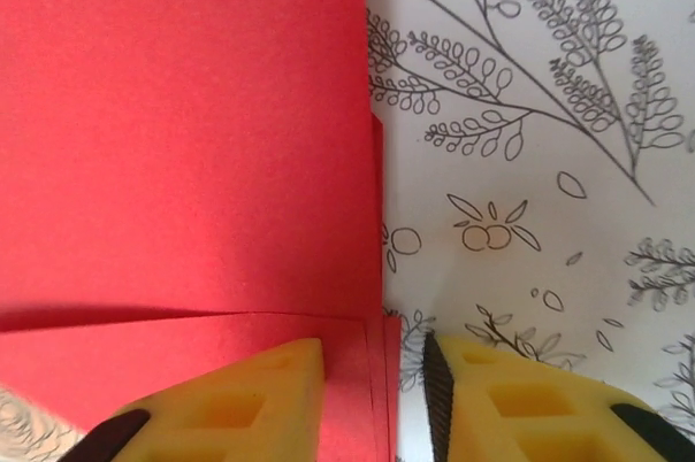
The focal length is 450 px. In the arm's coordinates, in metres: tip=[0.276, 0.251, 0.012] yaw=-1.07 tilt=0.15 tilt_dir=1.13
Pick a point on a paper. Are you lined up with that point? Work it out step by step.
Paper: pixel (173, 117)
Going straight down, the gripper lands at: (377, 356)
Error right in the image ≈ -0.035 m
Error up in the image ≈ 0.050 m
Image right, in the arm's axes = (cos(yaw), sin(yaw)) = (cos(-1.07), sin(-1.07)) = (0.480, -0.877)
Image up, in the arm's axes = (-sin(yaw), cos(yaw)) = (0.877, 0.480)
Move = error right × image right + error up × image up = -0.035 × (0.480, -0.877) + 0.050 × (0.877, 0.480) = (0.027, 0.055) m
New position = tip + move = (0.276, 0.251) + (0.027, 0.055) = (0.303, 0.306) m
Length of the move = √(0.027² + 0.055²) = 0.061 m
Lined up (within 0.02 m)? 0.061 ≥ 0.02, so no
